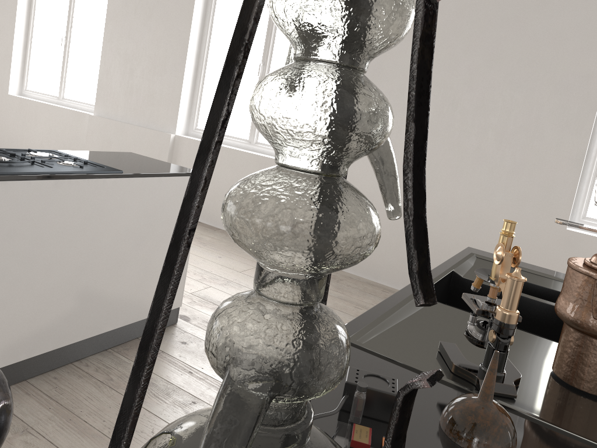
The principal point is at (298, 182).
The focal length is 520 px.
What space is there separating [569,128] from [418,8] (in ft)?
12.7

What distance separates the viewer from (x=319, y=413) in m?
0.75

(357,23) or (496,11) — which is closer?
(357,23)

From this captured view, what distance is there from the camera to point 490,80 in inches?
154

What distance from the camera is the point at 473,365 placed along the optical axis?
966mm

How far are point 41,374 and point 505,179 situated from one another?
3.26 meters

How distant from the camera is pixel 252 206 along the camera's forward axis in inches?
11.9

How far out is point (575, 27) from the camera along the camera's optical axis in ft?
11.9

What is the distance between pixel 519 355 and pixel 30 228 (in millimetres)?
1794

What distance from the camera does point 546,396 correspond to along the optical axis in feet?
3.07

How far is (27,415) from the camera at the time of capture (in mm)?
1956

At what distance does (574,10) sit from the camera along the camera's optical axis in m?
3.63

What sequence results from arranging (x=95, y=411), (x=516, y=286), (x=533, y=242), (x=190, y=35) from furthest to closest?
(x=190, y=35), (x=533, y=242), (x=95, y=411), (x=516, y=286)

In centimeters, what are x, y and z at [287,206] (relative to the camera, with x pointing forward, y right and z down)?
(30, -1, 1)

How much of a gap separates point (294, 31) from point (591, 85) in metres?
3.91

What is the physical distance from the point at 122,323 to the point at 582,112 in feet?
10.8

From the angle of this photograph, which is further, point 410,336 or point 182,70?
point 182,70

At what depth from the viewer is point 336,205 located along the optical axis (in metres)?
0.30

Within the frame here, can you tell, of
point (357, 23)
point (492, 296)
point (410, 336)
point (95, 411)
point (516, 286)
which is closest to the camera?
point (357, 23)

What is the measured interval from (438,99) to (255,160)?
1840 millimetres

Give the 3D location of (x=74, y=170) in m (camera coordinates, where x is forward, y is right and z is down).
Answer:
(2.21, -0.96, -0.05)

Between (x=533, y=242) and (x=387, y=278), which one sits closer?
(x=533, y=242)

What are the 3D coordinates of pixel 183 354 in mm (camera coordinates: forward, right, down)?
(2614, -581, 873)
